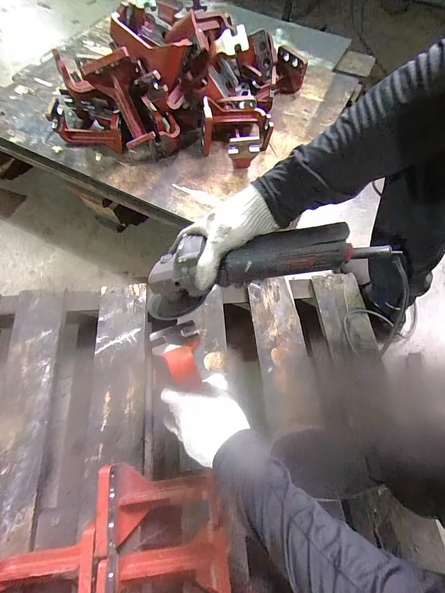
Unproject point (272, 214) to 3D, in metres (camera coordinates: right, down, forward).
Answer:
(0.059, -0.097, 0.342)

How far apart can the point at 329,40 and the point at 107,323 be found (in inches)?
47.40

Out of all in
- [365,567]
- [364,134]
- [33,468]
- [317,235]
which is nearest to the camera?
[365,567]

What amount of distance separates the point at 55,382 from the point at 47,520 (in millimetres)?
222

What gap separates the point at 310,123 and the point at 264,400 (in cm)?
72.6

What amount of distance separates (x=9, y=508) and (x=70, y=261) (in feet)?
1.839

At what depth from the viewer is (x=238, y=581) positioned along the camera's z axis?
42.6 centimetres

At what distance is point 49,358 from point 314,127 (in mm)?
851

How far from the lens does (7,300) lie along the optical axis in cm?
62.9

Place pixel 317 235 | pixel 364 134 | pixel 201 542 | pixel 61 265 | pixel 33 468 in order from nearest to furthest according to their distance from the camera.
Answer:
pixel 364 134, pixel 317 235, pixel 201 542, pixel 33 468, pixel 61 265

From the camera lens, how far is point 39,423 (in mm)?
520

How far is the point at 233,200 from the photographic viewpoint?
1.150 feet

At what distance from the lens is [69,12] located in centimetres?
146.7

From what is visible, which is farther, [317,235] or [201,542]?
[201,542]

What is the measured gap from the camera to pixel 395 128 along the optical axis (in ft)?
0.919

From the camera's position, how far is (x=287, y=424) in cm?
49.9

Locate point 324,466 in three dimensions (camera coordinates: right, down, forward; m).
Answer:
(0.163, 0.274, 0.462)

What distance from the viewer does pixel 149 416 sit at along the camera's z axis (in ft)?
2.065

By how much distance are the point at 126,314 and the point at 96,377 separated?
5.37 inches

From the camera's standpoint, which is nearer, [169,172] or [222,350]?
[222,350]

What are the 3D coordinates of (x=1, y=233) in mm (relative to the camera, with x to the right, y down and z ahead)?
(-652, -186, 849)

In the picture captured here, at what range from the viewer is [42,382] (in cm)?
54.4

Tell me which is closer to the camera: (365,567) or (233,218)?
(365,567)
